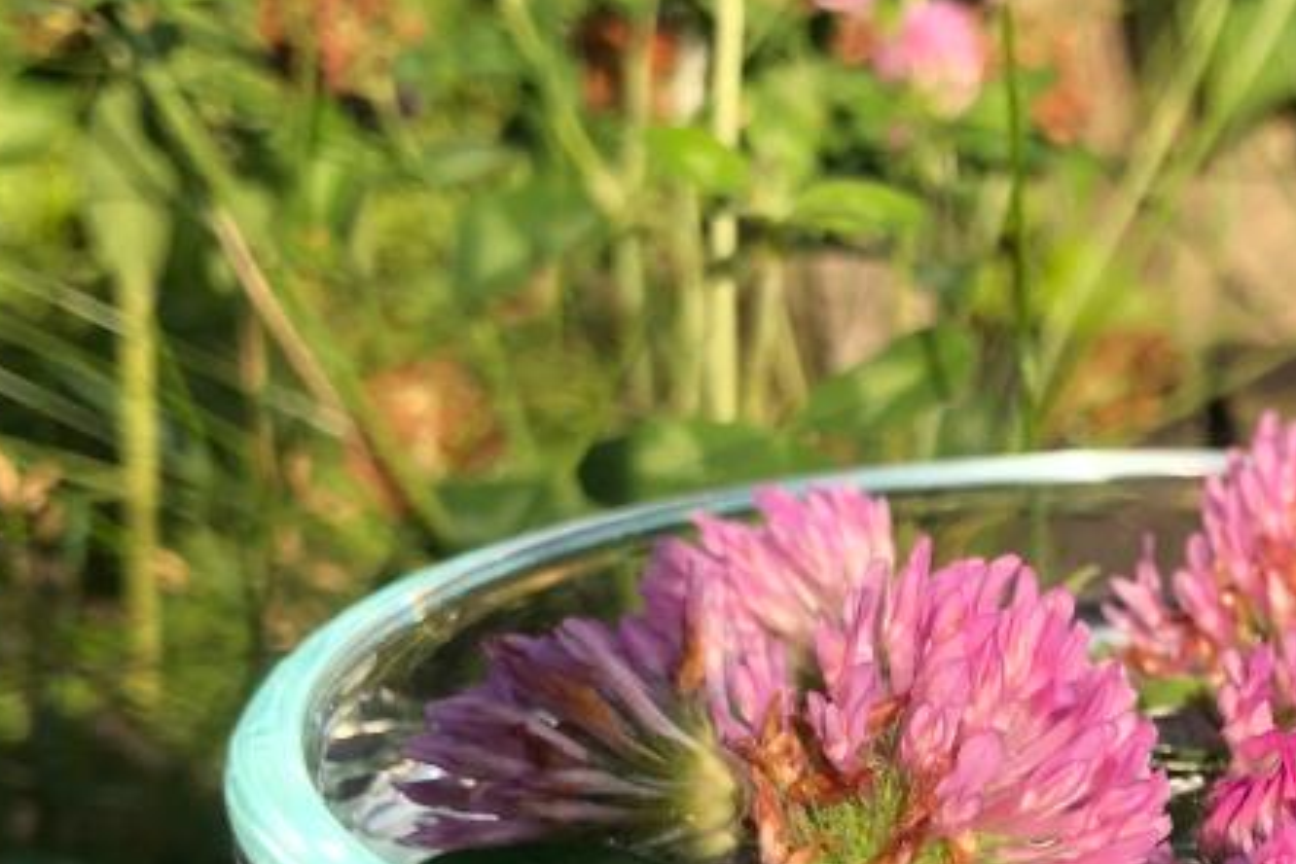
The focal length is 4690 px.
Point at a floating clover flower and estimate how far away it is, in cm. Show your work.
Position in the image: (646, 690)
Edges: (427, 847), (885, 515)
Size in pixels = √((885 − 427)² + (847 − 515)²) = 566 px
Physical size ≈ 3.3 cm
Distance from the camera = focal length × physical size ÷ size in pixels = 4690 × 3.3 ÷ 566 = 27.3 cm
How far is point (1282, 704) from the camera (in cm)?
28.2
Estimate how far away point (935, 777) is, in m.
0.261
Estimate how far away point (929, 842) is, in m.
0.262
